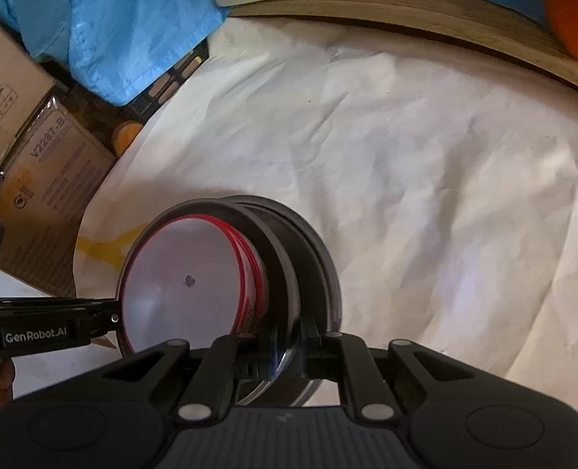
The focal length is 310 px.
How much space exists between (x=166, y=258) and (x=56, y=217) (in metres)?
0.267

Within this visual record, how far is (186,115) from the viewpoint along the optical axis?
316 mm

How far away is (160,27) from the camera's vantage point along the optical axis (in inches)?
10.27

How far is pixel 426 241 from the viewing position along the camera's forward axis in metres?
0.195

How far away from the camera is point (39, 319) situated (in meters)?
0.111

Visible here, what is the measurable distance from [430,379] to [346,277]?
0.481 ft

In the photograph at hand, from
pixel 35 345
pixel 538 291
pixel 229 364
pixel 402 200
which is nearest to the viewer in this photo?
pixel 229 364

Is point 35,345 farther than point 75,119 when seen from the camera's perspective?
No

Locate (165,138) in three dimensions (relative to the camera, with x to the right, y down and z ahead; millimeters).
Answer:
(-133, -104, 310)

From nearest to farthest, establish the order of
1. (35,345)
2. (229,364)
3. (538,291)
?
(229,364)
(35,345)
(538,291)

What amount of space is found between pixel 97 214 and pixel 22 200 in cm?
10.2

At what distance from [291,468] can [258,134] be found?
27.3cm

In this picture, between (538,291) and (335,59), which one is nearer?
(538,291)

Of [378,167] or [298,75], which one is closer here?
[378,167]

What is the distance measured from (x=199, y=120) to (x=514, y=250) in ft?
1.035

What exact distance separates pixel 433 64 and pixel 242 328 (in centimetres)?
25.7

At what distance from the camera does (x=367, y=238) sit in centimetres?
21.1

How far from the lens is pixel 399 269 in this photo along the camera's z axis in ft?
0.644

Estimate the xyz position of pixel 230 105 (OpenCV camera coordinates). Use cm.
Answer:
(-6.1, -13.5, 30.6)

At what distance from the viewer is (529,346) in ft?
0.476

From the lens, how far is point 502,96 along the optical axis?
0.194 metres

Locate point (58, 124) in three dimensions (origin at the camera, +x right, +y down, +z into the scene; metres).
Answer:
(-0.252, -0.121, 0.260)

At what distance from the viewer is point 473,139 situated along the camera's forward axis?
0.200 metres
